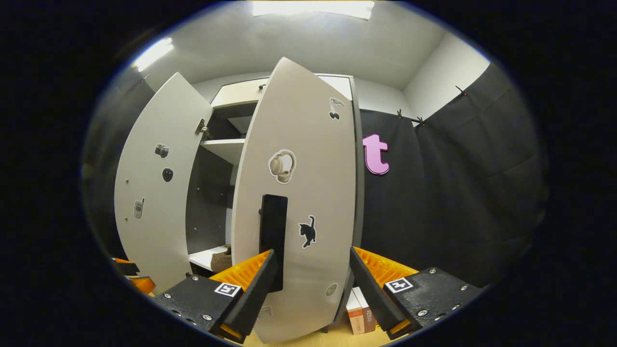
Estimate the camera's range to the spot at <409, 140>.
It's about 0.894 m away.
How far away from the viewer does the spot at <364, 71> sit?
It's 1.524 m away.
need distance the spot at <230, 149> to the spot at <262, 154>
Just about 0.351 m.
need distance the spot at <261, 101> to the spot at <409, 140>
Looks like 1.056 m.
If you stretched a string from the spot at <314, 148> straight to the spot at <364, 71>, how long would it be?
About 2.152 m.
